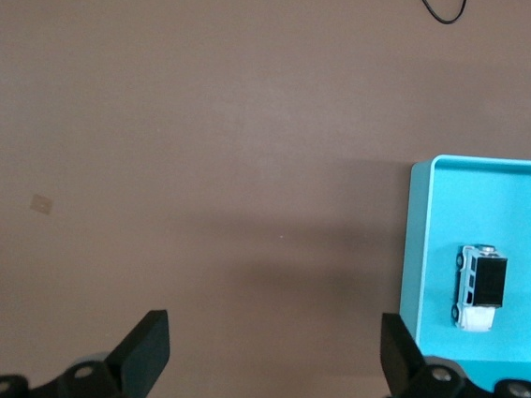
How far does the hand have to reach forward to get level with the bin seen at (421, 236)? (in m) Around 0.295 m.
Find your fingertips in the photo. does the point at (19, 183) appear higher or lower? Higher.
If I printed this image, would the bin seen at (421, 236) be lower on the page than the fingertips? No.
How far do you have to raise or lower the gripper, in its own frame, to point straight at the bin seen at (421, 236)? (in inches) Down: 1.3 in.
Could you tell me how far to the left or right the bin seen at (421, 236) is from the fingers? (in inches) Right: 6.6 in.
